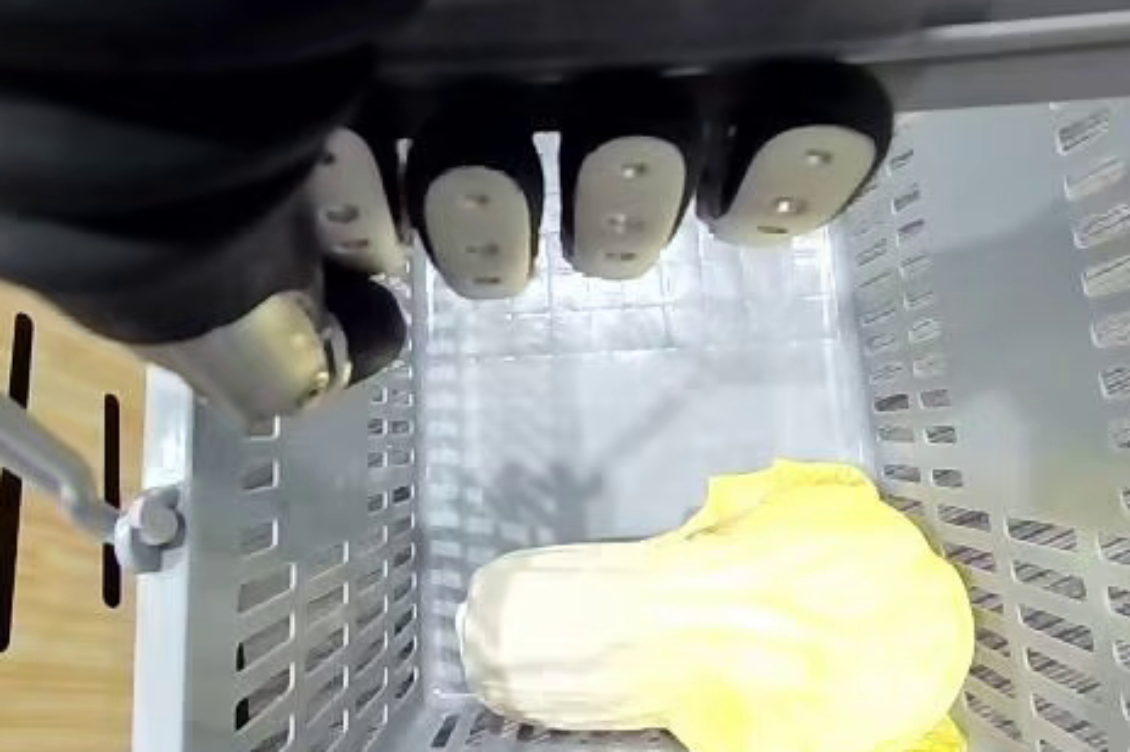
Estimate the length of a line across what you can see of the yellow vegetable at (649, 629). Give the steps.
True size ≈ 18.7 cm
Endpoints: (461, 635), (970, 620)
Apparent size = sqrt((970 - 461)^2 + (635 - 620)^2) = 509 px
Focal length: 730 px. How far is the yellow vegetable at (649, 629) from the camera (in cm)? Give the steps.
Distance from the camera = focal length * true size / apparent size = 730 * 18.7 / 509 = 26.8 cm
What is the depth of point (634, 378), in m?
0.34
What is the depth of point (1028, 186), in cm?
21.0
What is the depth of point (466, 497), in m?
0.35
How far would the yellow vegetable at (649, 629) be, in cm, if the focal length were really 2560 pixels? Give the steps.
Distance from the camera = focal length * true size / apparent size = 2560 * 18.7 / 509 = 94.1 cm
